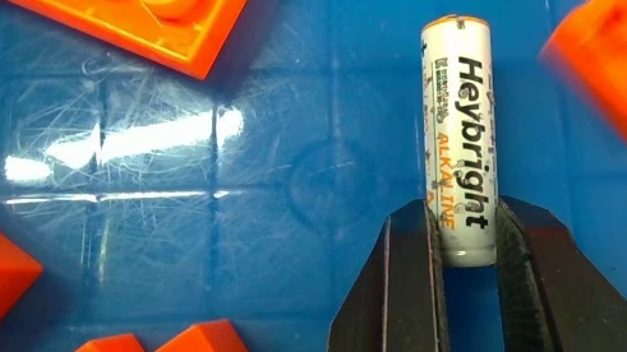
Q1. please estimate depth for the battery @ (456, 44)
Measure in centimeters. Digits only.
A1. 10.2

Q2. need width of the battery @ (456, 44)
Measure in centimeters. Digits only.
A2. 1.4

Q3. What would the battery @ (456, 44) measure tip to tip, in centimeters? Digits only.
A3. 5.0

